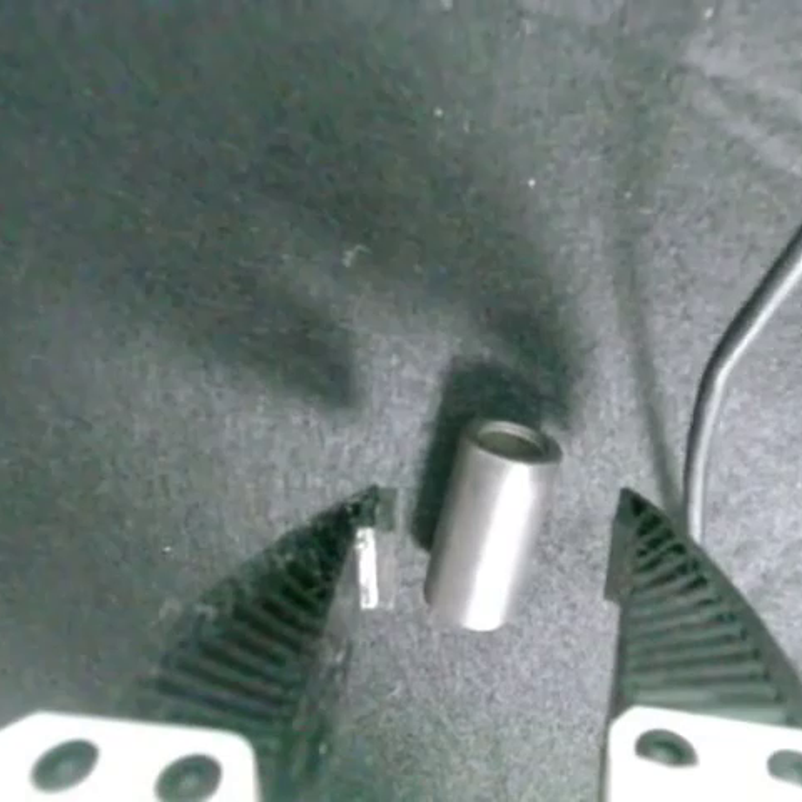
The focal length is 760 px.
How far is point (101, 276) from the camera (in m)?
0.177
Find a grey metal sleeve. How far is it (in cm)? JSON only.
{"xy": [492, 527], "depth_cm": 16.8}
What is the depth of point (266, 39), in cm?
15.7
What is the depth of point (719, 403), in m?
0.169
